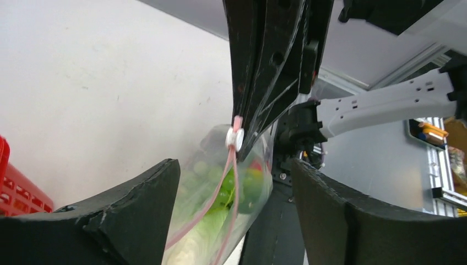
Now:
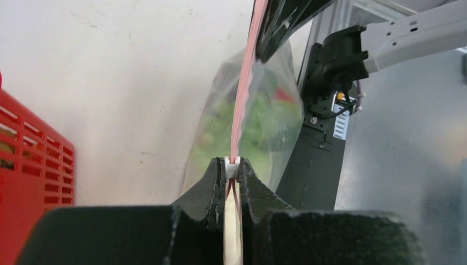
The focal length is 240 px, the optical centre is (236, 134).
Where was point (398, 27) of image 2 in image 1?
[344, 104]
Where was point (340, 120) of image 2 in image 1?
hidden
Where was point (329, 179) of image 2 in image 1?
[298, 232]
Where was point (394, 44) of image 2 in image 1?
[341, 117]
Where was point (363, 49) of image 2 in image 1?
[318, 120]
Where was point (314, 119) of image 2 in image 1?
[283, 175]
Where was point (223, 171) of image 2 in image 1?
on the gripper
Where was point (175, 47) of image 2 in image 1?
[159, 108]
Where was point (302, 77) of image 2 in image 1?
[272, 137]
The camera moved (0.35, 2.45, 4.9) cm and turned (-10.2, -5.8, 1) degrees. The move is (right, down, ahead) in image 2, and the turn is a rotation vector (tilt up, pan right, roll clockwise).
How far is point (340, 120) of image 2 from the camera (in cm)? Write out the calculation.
Match in image 1: hidden, so can't triangulate
Estimated depth ≈ 51.3 cm
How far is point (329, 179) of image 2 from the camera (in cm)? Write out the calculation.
Match in image 1: (298, 232)
Lens distortion: small
Corrected for the turn = (298, 232) rotated by (10.2, 5.8, -1) degrees = (322, 186)
Disparity in x = 322 − 329 = -7 px, too small to triangulate
Estimated depth ≈ 47.4 cm
